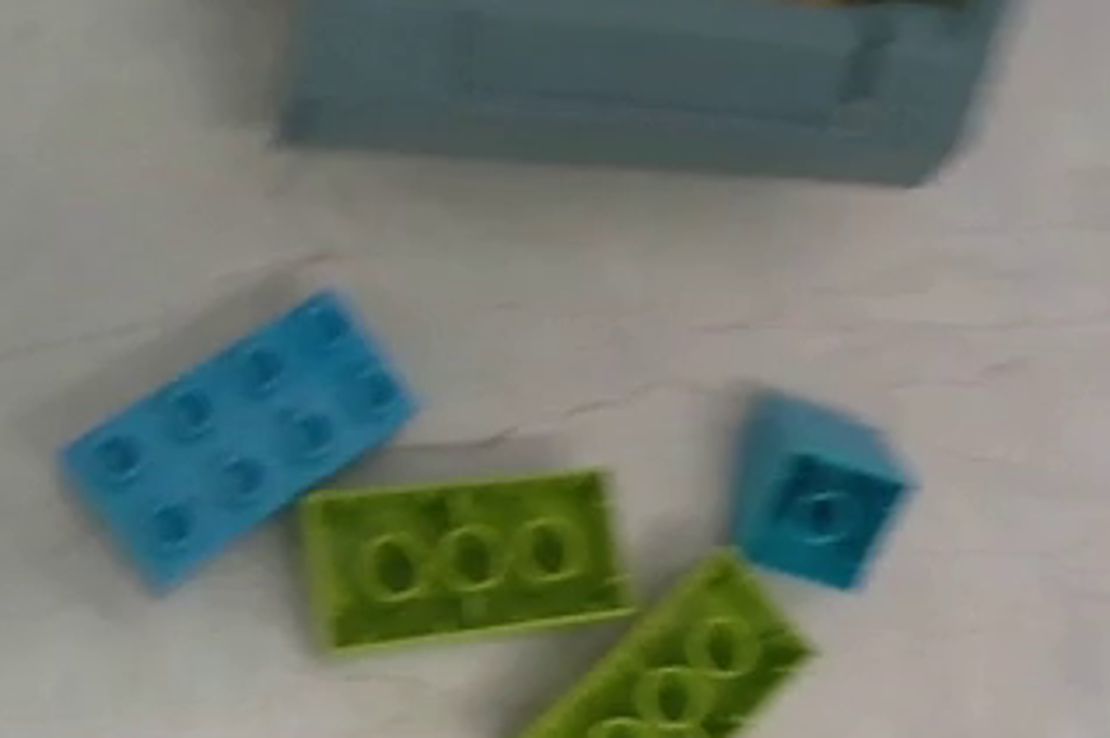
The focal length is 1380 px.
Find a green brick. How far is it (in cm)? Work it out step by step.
Location: (463, 554)
Opposite edges: (301, 575), (614, 541)
Size in pixels = sqrt((614 - 301)**2 + (575 - 541)**2) = 315 px
True size ~ 6.5 cm
Distance from the camera = focal length * true size / size in pixels = 1380 * 6.5 / 315 = 28.5 cm
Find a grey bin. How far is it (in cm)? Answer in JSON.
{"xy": [639, 61], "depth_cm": 27.7}
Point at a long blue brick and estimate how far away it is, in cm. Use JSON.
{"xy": [236, 435], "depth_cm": 26.4}
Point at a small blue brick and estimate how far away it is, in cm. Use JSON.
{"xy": [814, 487], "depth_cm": 30.8}
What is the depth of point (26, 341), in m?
0.27
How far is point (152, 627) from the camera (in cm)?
27.0
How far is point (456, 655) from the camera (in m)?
0.29
